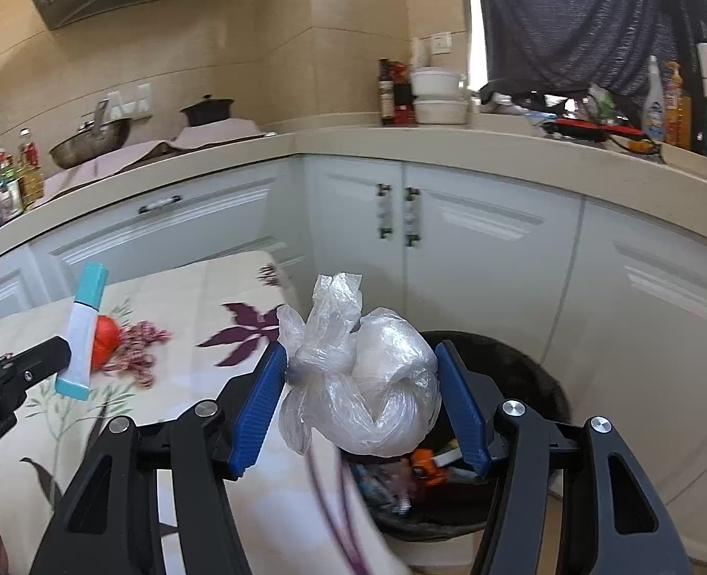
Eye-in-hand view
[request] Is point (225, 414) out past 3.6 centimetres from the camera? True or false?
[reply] True.
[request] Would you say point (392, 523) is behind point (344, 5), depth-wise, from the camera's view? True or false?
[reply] False.
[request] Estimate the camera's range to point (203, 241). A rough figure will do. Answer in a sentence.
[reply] It's 76 centimetres away.
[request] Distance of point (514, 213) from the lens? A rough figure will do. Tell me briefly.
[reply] Roughly 42 centimetres from the viewpoint.
